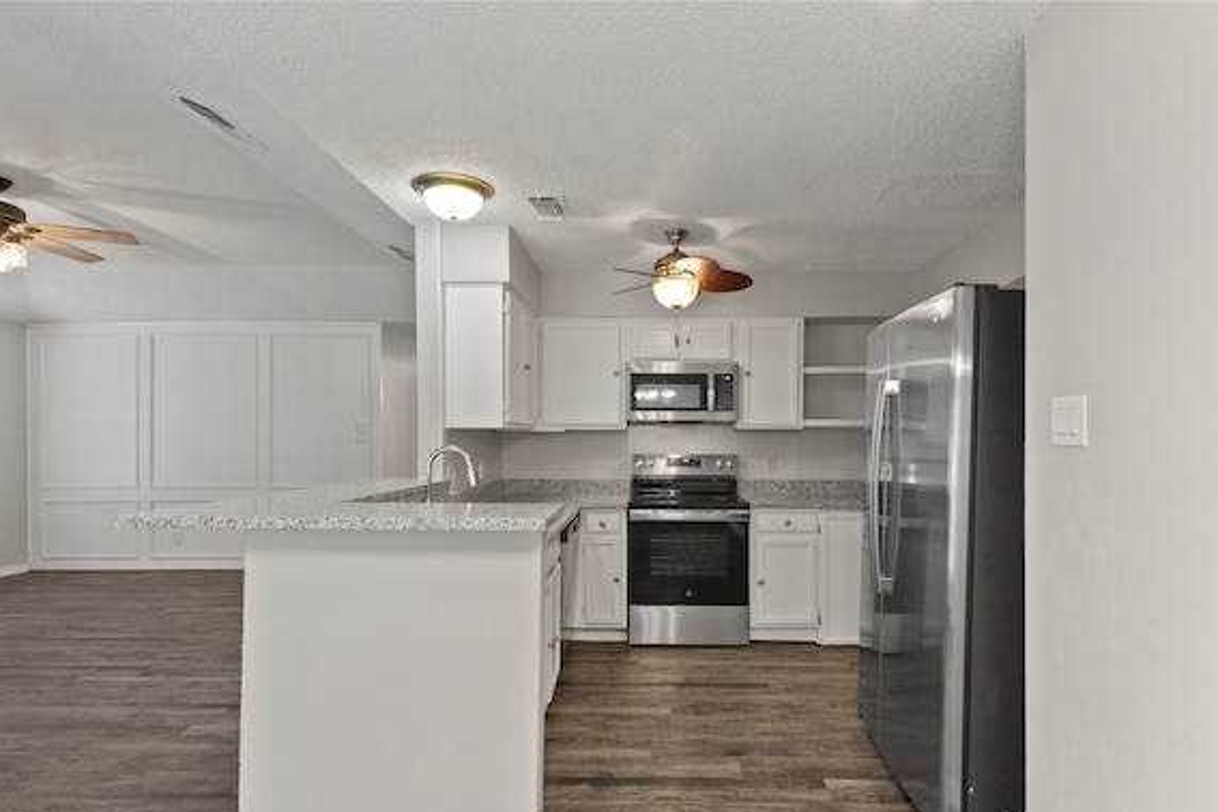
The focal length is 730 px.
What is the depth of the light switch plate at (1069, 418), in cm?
174.2
